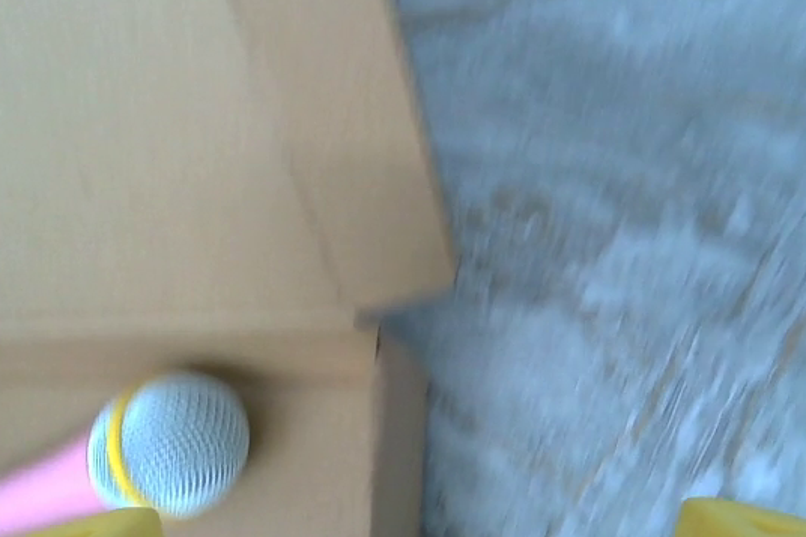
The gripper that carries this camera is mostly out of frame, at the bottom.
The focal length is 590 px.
fingertip distance (the pink-handled microphone at x=167, y=444): 13.4cm.
fingertip advance needed to reach the box at x=178, y=154: 9.5cm.
finger alignment to the box at x=178, y=154: Left 6.5cm; up 4.2cm.
